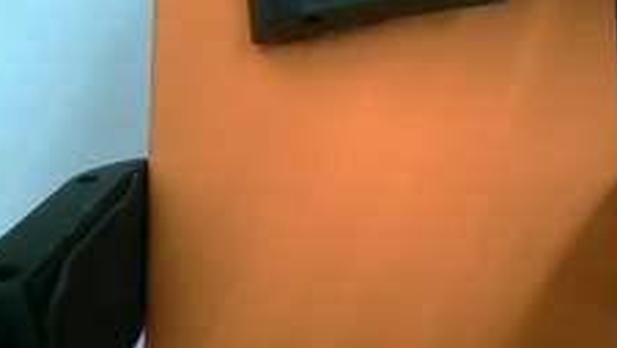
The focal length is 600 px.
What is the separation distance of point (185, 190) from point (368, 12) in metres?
0.036

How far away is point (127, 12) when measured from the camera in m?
0.233

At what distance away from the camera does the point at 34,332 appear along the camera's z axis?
0.211 feet

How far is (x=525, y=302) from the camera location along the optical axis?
0.272ft

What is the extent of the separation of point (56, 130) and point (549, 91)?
7.49 inches

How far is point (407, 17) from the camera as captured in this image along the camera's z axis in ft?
0.284

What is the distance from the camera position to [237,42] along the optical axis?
0.088 m

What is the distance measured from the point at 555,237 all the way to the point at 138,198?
0.060 metres

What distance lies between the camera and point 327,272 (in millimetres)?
84

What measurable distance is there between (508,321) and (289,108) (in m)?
0.044

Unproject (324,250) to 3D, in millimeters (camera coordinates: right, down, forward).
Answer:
(2, 11, 85)

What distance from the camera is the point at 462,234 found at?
0.084 meters

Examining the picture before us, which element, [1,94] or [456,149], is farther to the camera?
[1,94]

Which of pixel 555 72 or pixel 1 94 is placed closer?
pixel 555 72

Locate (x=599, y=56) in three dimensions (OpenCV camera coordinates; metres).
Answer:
(0.042, -0.017, 0.085)

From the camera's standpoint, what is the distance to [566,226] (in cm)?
8.3

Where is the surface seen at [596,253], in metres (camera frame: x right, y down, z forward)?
(0.042, 0.012, 0.083)

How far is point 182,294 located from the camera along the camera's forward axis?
0.086 m

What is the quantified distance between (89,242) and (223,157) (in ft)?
0.074

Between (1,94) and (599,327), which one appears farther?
(1,94)
